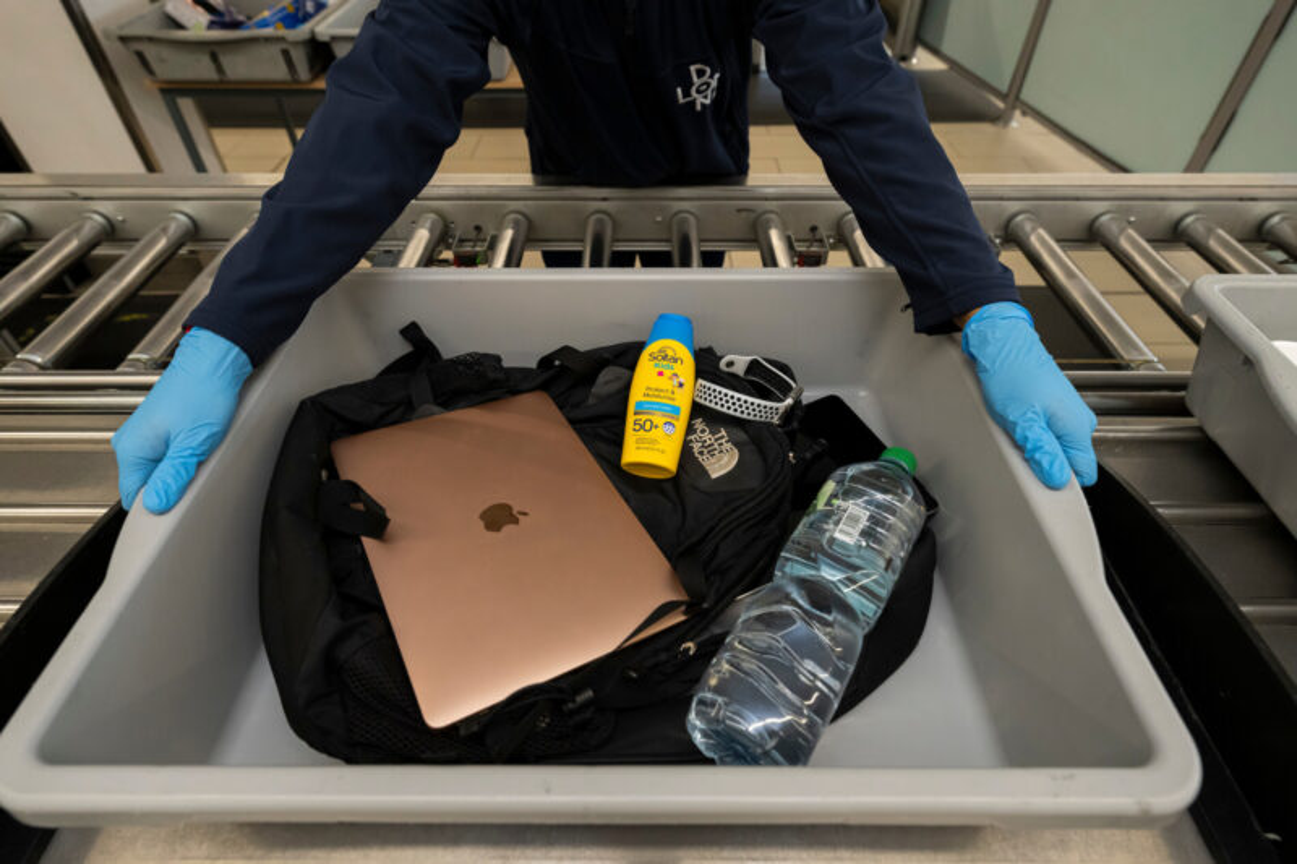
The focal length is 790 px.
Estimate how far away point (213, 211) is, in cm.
107.5
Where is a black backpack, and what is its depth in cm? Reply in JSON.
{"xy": [675, 514], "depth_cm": 70.0}
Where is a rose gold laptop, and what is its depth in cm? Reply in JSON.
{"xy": [501, 551], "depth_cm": 65.5}
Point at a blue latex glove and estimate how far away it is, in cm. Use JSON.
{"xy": [1031, 396], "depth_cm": 67.0}
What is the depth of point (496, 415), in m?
0.772
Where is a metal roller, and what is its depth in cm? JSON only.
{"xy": [1078, 292], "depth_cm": 92.3}
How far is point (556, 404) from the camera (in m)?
0.801
